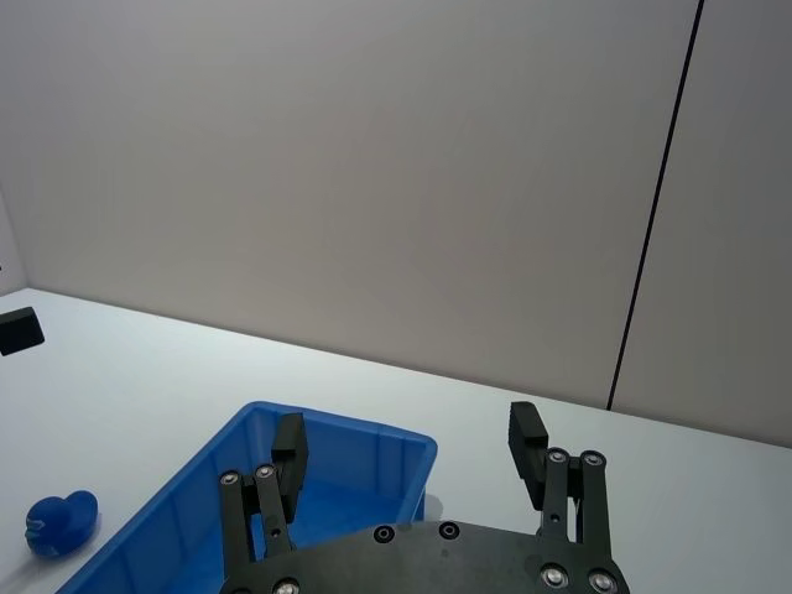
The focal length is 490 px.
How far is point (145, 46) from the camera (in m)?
0.61
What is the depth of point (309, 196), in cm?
60.3
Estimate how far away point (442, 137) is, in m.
0.52
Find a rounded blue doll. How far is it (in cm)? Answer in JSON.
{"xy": [61, 522], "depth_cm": 36.2}
